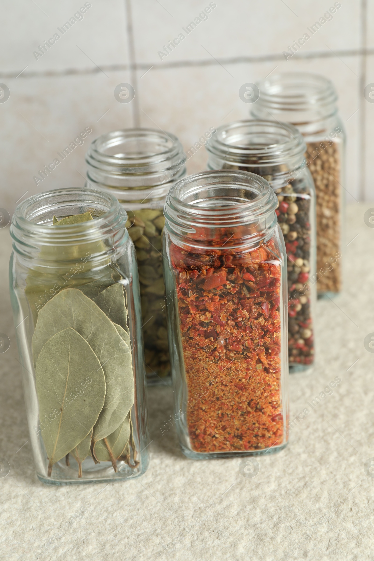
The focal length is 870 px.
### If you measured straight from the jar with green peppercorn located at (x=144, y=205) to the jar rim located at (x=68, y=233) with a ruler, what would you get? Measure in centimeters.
About 6.5 centimeters.

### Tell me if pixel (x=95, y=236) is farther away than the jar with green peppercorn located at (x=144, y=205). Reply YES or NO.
NO.

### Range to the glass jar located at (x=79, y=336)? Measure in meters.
About 0.315 meters.

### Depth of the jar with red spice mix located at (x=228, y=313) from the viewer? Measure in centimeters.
About 31.8 centimeters.

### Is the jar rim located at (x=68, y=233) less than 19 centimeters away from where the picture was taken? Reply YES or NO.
NO.

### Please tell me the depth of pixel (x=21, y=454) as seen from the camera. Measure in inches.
About 14.1 inches.

